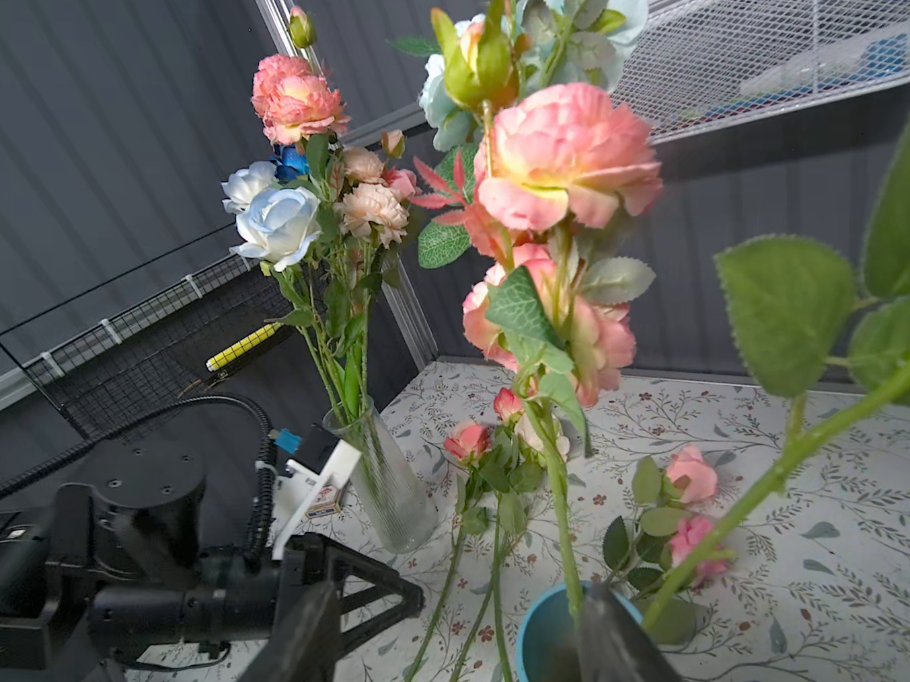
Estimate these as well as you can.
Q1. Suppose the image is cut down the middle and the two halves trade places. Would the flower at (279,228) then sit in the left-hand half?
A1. No.

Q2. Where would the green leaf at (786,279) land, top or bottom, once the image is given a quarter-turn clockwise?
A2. Bottom.

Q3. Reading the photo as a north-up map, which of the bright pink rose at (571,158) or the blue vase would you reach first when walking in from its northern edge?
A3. The bright pink rose.

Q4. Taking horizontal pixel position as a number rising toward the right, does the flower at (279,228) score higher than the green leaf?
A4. No.

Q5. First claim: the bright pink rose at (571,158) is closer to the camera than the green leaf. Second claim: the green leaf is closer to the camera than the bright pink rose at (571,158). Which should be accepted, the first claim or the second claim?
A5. The second claim.

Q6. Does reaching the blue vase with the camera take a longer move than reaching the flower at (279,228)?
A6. No.

